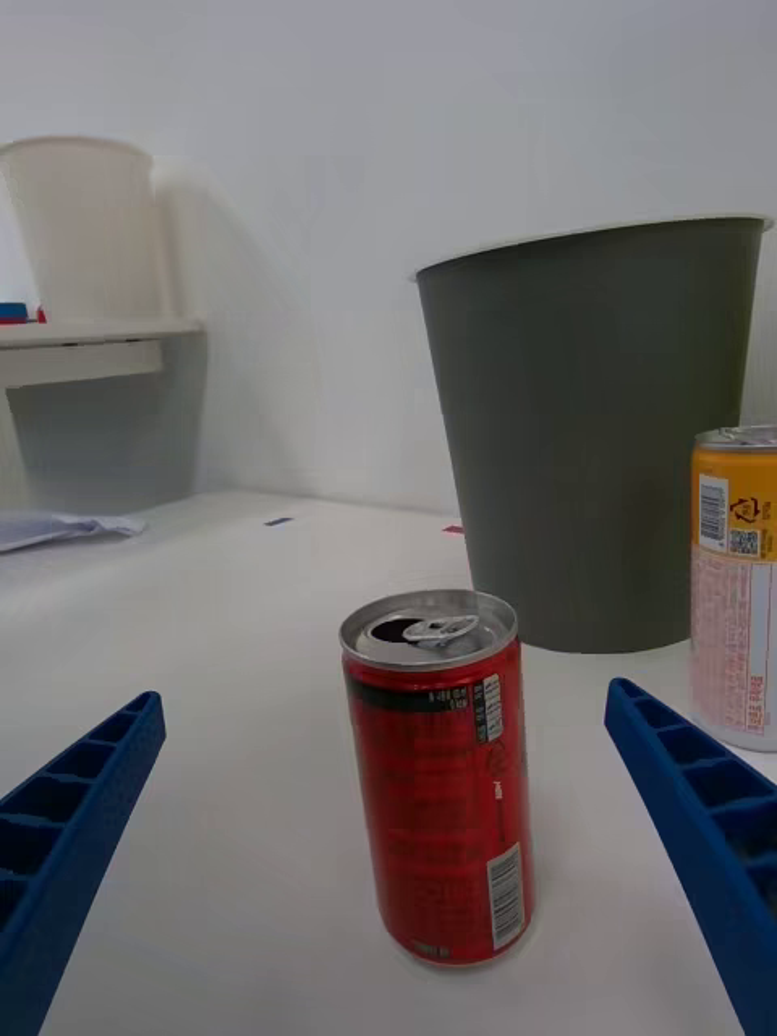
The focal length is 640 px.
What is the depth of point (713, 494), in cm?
25.3
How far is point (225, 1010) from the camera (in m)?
0.186
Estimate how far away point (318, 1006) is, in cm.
18.4
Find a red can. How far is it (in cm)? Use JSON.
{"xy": [441, 779], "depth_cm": 16.8}
